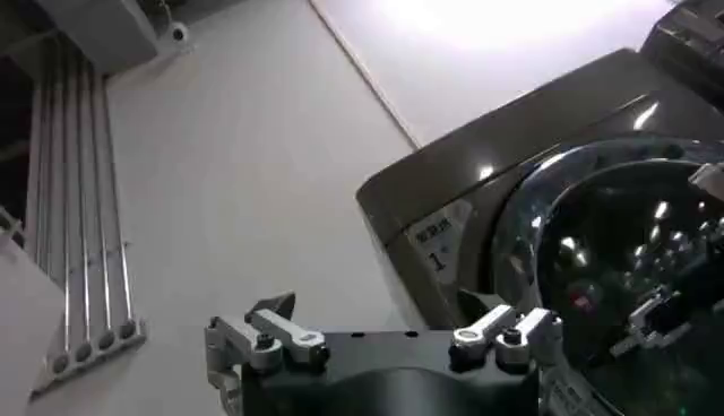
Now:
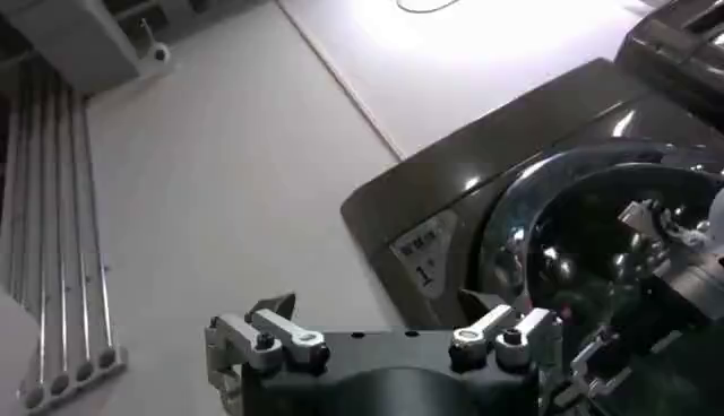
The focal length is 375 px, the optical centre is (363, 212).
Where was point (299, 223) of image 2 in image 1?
[313, 206]
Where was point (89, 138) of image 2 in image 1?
[110, 116]
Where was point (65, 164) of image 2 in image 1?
[86, 142]
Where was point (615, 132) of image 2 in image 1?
[636, 126]
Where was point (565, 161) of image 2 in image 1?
[583, 153]
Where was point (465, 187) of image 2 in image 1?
[480, 176]
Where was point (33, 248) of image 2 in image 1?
[57, 222]
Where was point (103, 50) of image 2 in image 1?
[123, 28]
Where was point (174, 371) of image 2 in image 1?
[190, 345]
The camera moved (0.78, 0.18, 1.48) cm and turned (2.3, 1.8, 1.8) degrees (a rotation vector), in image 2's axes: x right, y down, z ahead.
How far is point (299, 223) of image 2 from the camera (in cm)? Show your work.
Same point in image 1: (313, 206)
Lens distortion: small
With the camera's turn undone = (313, 206) rotated by (-2.3, -1.8, -1.8) degrees = (301, 223)
Disparity in x = 301 - 299 = 2 px, too small to triangulate
Depth by eye ~ 172.7 cm
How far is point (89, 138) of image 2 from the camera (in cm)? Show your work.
Same point in image 1: (110, 116)
Lens distortion: small
With the camera's turn undone = (110, 116) rotated by (-2.3, -1.8, -1.8) degrees = (92, 138)
Disparity in x = 92 - 89 = 3 px, too small to triangulate
Depth by eye ~ 231.4 cm
